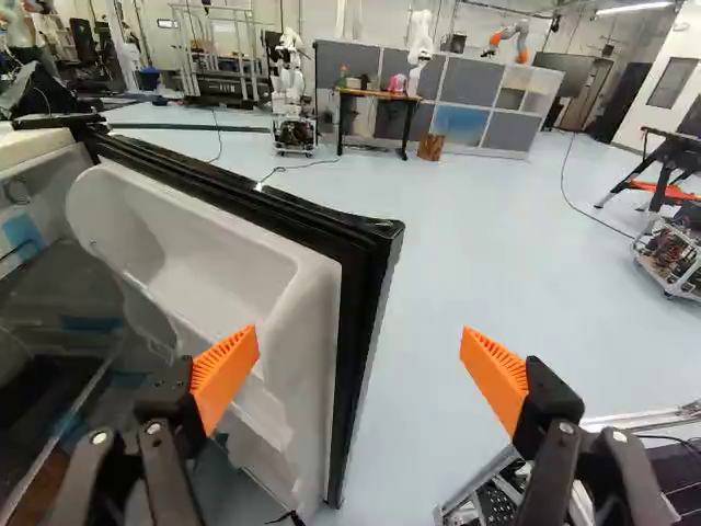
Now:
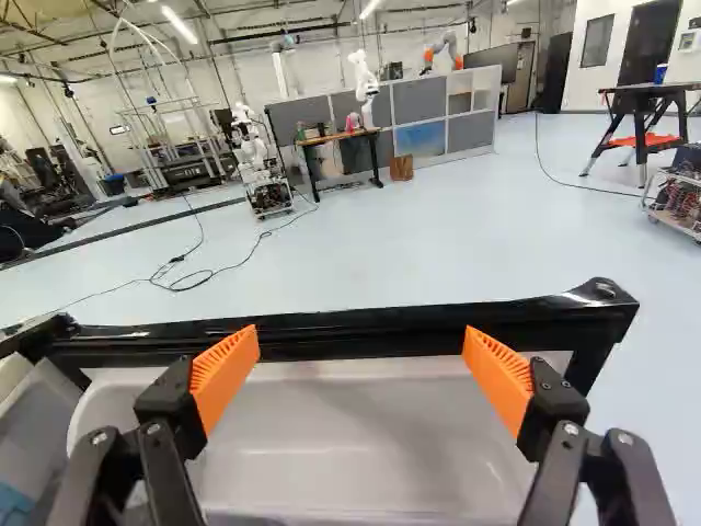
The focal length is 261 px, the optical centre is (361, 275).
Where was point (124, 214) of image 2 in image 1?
[151, 111]
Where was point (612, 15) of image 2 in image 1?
[696, 60]
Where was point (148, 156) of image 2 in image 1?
[188, 59]
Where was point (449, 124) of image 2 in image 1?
[492, 117]
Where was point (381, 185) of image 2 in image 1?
[405, 158]
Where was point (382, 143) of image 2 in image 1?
[420, 115]
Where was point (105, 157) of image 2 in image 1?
[146, 48]
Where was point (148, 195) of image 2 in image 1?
[178, 99]
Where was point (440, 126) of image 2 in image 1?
[483, 117]
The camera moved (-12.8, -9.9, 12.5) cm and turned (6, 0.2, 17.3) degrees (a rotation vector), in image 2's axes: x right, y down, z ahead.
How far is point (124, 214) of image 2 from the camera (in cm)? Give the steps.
Match in image 1: (151, 111)
Lens distortion: small
Corrected for the turn = (151, 111) rotated by (-6, -0.2, -17.3) degrees = (125, 211)
Parallax in y = 211 - 214 = -3 px, too small to triangulate
Depth ~ 441.9 cm
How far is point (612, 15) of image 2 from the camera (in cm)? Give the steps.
Match in image 1: (696, 60)
Lens distortion: too large to triangulate
Depth ~ 531.8 cm
